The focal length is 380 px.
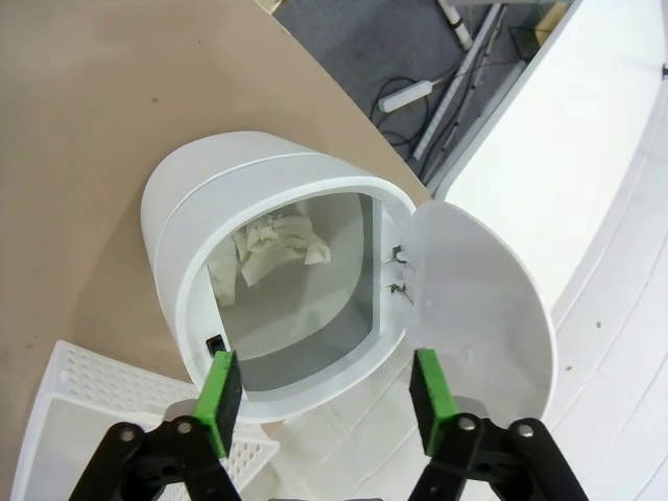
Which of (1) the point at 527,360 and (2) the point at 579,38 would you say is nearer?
(1) the point at 527,360

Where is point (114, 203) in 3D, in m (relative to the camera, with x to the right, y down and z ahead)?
(-0.149, -0.038, 0.226)

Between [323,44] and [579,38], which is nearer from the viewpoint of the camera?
[579,38]

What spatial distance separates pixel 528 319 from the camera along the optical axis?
0.112 m

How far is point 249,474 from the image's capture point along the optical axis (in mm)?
318

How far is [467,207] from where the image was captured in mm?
445

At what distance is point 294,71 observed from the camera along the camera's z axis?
0.254 metres

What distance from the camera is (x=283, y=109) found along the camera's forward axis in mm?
263

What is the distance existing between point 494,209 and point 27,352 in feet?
1.796

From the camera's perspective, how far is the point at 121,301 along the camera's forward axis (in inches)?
10.13

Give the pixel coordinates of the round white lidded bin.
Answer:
[197, 197]

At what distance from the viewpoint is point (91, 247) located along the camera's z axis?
0.749 ft

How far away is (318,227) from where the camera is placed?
0.928 ft

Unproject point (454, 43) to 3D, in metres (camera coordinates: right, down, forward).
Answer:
(0.531, -0.951, 1.422)

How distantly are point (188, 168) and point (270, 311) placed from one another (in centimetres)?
13.0

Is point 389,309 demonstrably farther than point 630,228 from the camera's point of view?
No

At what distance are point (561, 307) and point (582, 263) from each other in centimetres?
18.3

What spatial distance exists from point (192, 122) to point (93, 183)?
3.10 inches
